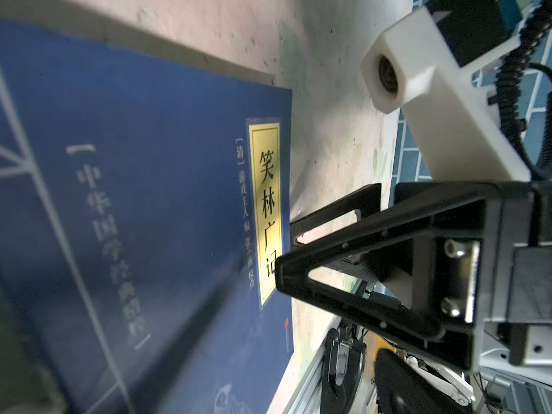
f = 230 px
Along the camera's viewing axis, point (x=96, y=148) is 6.0 cm out.
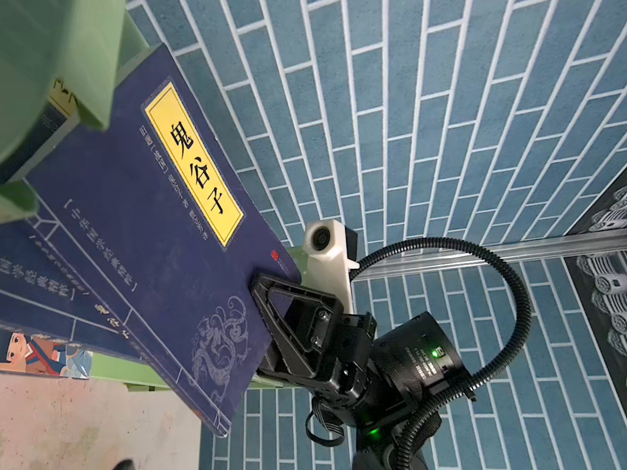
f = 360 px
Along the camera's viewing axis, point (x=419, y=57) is 48.4 cm out.
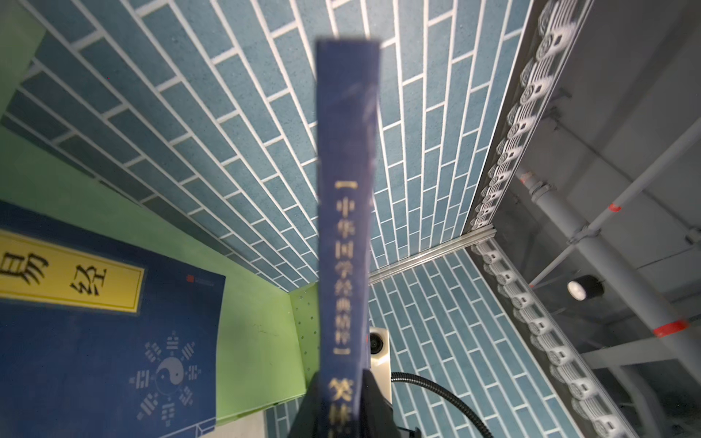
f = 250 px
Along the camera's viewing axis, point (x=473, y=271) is 85.7 cm out.
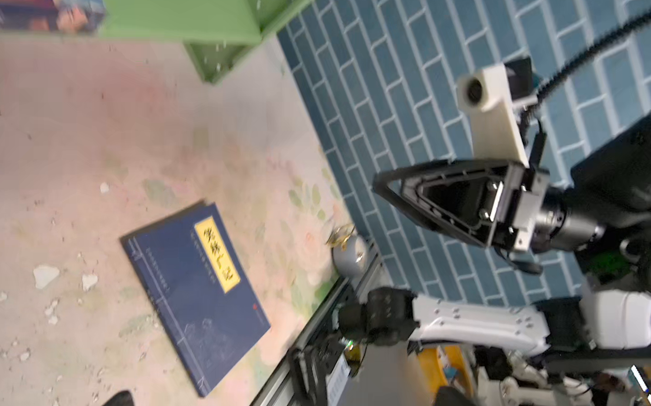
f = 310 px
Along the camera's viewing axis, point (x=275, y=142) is 60.8 cm out.
